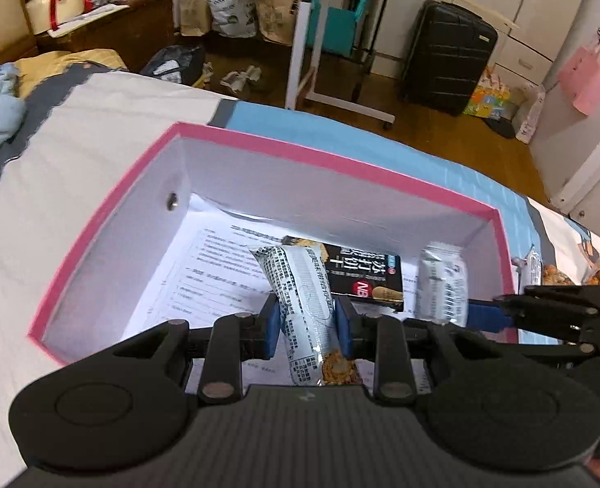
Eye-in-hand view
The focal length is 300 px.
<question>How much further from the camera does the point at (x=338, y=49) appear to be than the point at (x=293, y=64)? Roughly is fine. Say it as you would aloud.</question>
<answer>forty centimetres</answer>
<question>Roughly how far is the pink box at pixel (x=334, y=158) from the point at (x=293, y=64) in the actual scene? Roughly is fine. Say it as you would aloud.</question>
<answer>sixty-five centimetres</answer>
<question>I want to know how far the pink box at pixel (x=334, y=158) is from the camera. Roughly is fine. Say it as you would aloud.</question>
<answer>twenty-two centimetres</answer>
